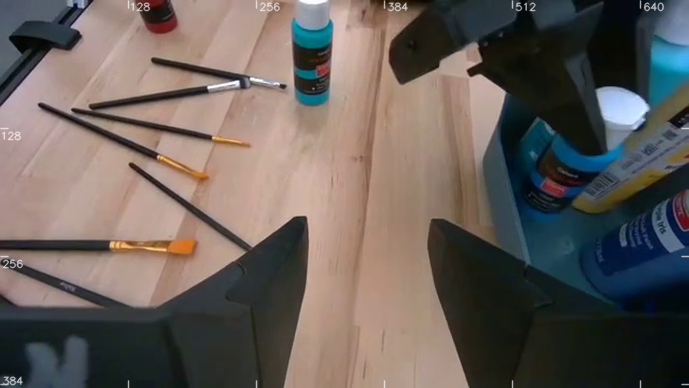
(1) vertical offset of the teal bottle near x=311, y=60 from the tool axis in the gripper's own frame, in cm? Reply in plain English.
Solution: Shift 6.0 cm up to line up.
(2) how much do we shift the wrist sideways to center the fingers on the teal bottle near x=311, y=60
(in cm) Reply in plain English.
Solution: Close to 3.6 cm to the left.
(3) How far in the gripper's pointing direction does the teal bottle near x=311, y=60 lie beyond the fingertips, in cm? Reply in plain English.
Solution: Looks like 21.4 cm.
